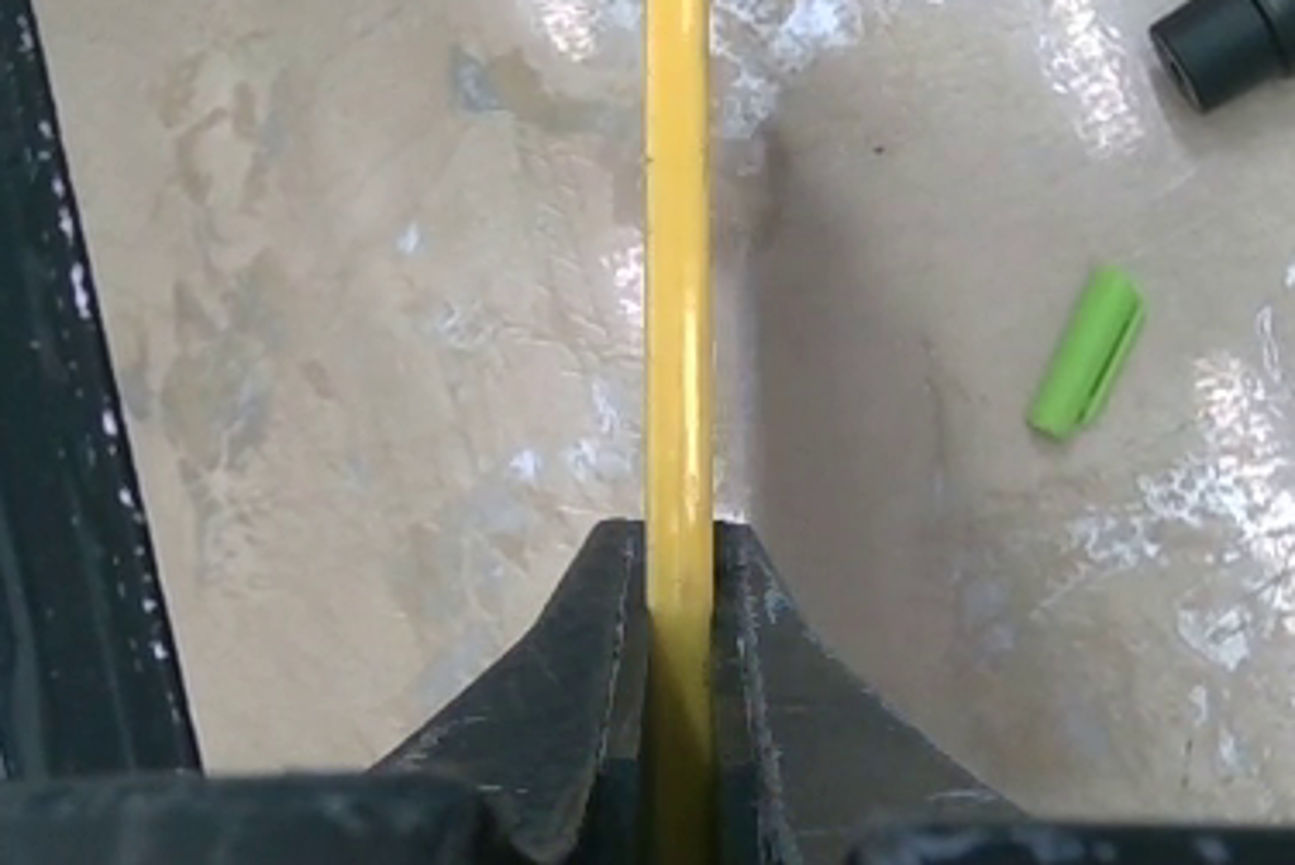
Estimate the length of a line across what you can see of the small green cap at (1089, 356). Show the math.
Physical span: about 4.1 cm
Edges: (1054, 435), (1127, 276)
Span in the image = sqrt((1127 - 1054)^2 + (435 - 276)^2) = 175 px
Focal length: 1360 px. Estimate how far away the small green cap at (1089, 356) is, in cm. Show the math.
Distance = focal length * physical span / span in the image = 1360 * 4.1 / 175 = 31.9 cm
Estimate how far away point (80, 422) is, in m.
0.415
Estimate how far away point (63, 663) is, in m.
0.404
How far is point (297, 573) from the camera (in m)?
0.389
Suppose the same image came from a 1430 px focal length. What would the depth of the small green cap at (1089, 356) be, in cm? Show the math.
Distance = focal length * physical span / span in the image = 1430 * 4.1 / 175 = 33.5 cm
